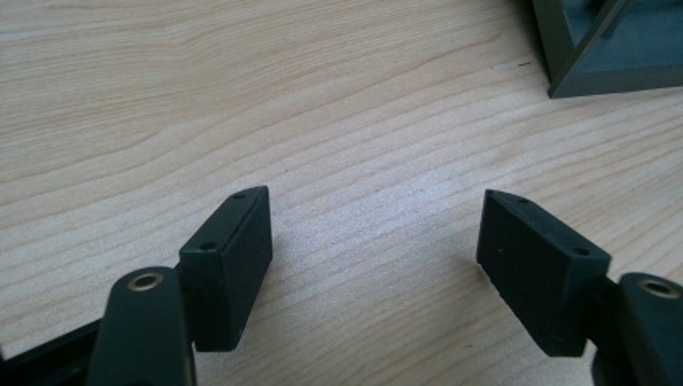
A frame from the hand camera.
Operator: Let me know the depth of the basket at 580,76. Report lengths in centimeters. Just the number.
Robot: 14
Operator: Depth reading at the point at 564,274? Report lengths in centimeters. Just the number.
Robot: 6
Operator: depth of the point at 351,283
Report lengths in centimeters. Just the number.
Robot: 11
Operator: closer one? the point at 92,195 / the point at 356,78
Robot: point at 92,195
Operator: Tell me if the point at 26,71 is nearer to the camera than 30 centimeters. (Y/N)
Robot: Y
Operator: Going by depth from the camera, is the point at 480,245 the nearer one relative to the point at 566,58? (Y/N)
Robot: Y
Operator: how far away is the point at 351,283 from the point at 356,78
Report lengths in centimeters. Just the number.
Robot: 9
